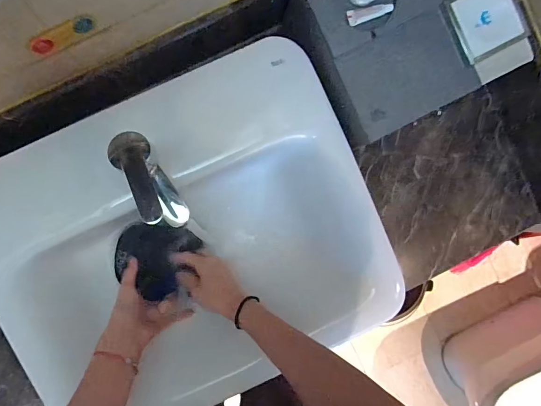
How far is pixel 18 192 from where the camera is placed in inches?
18.36

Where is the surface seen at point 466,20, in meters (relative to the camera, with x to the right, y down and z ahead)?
(0.251, -0.233, 0.519)

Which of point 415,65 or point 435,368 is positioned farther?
point 435,368

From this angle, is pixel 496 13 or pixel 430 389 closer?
pixel 496 13

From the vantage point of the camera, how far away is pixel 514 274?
138.6 centimetres

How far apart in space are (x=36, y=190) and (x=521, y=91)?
2.450 feet

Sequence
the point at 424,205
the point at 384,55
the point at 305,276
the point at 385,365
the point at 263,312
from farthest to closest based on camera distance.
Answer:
1. the point at 385,365
2. the point at 424,205
3. the point at 305,276
4. the point at 384,55
5. the point at 263,312

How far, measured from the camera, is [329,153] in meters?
0.551

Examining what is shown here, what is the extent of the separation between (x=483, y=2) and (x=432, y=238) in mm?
350

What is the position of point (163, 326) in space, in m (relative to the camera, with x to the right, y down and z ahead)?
(-0.169, 0.193, 0.538)

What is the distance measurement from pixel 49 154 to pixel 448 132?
0.625m

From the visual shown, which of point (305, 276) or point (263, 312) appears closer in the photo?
point (263, 312)

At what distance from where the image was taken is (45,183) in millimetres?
478

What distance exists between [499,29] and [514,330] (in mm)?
1156

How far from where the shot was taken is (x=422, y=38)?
0.516 m

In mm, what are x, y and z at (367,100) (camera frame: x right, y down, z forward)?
(128, -136, 516)

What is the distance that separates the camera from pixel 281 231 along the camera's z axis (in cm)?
60.2

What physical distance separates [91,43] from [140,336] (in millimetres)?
374

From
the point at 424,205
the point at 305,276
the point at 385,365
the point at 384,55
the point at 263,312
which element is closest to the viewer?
the point at 263,312

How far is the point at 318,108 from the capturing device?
0.538 meters

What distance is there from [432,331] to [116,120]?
1.303 m

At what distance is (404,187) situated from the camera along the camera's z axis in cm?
65.5

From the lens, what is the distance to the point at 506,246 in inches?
52.13
